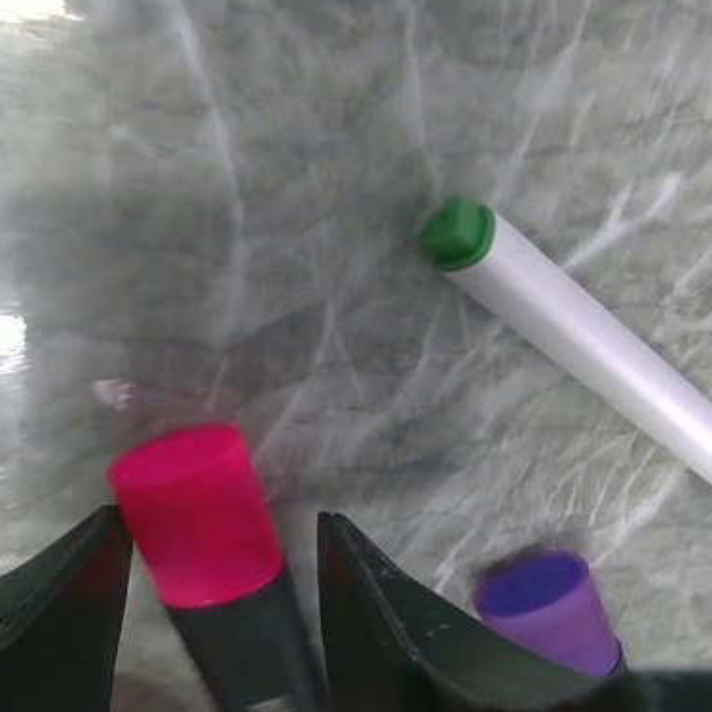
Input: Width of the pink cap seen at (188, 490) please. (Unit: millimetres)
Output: 25 mm or so.
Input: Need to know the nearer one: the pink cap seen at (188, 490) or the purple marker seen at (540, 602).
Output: the pink cap
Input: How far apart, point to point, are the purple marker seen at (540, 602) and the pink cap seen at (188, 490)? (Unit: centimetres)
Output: Around 8 cm, point to point.
